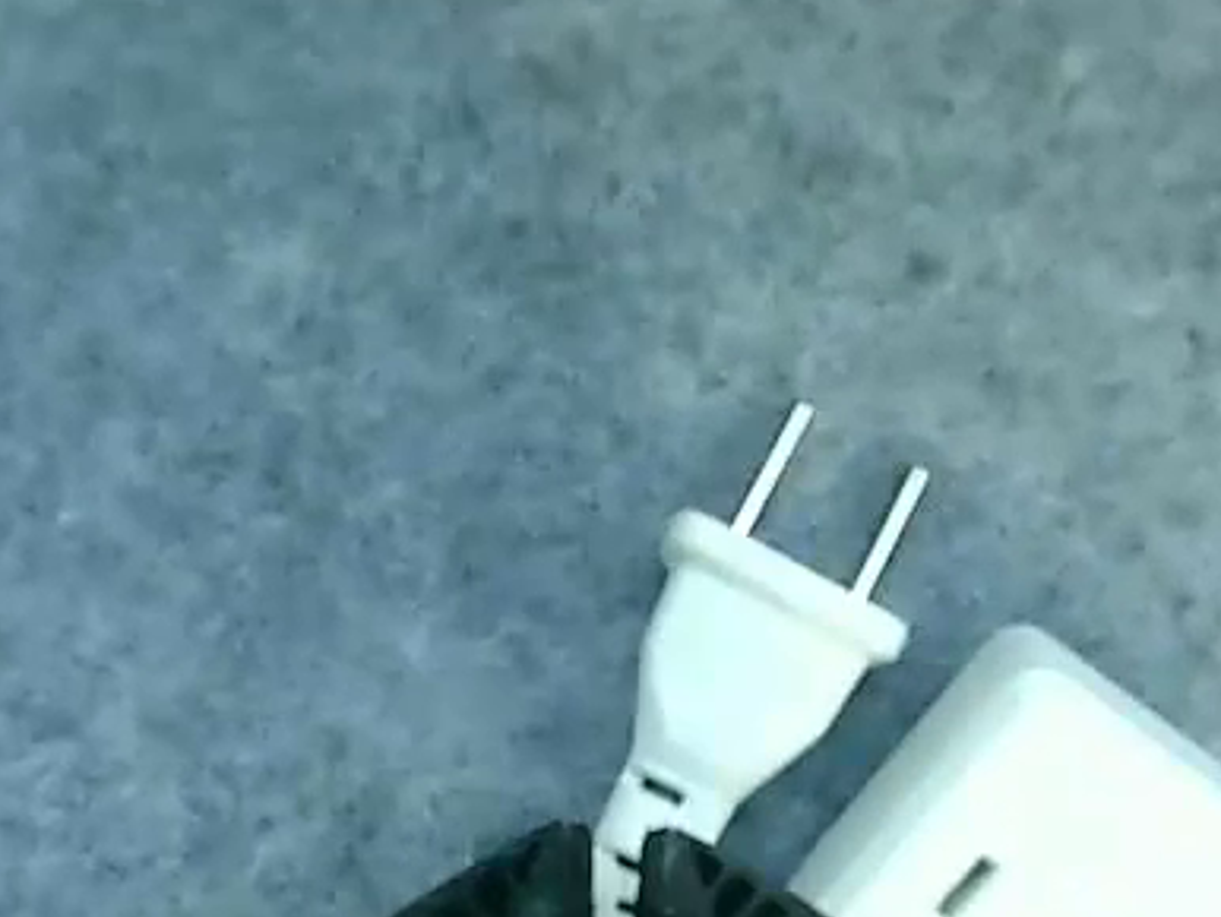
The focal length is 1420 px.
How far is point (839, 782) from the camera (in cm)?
14.2
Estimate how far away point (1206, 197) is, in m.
0.14
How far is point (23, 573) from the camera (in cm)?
14.3
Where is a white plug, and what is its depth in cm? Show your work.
Position in the image: (760, 646)
Edges: (655, 608), (807, 746)
Span in pixels = √((807 - 655)² + (746 - 608)²) = 205 px
Physical span ≈ 1.9 cm
Distance = focal length · physical span / span in pixels = 1420 · 1.9 / 205 = 13.2 cm
